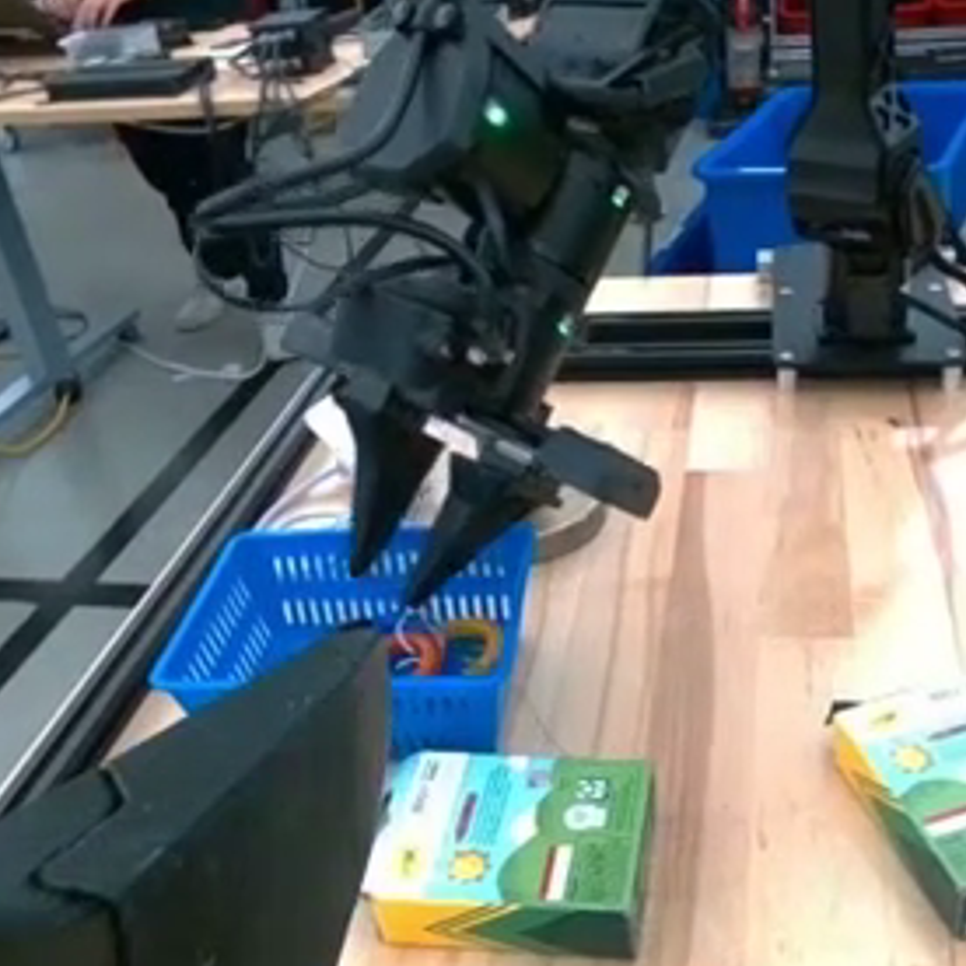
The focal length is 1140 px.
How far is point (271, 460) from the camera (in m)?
0.70
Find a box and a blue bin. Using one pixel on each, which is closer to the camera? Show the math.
Box: at (512, 841), depth ≈ 42.1 cm
Blue bin: at (281, 596), depth ≈ 56.9 cm
Depths: 42.1 < 56.9
Answer: box
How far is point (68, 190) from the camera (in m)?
4.13
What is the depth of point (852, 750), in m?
0.45
